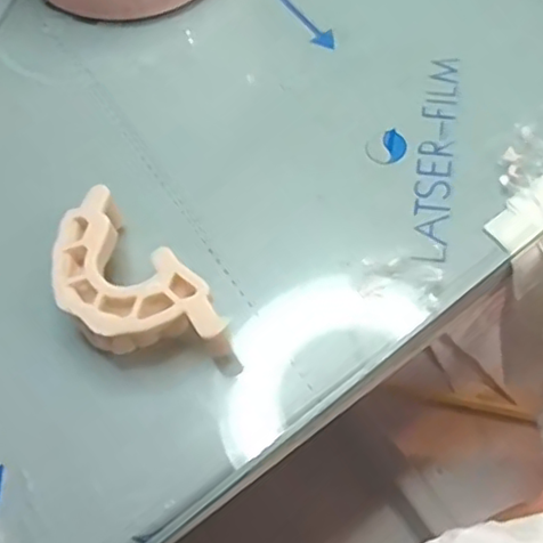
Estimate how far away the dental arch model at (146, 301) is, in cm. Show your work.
Edges: (66, 212), (222, 361)
True size: about 5.6 cm
Size in the image = sqrt((222 - 66)^2 + (361 - 212)^2) = 216 px
Focal length: about 690 px
Distance = focal length * true size / size in the image = 690 * 5.6 / 216 = 17.9 cm
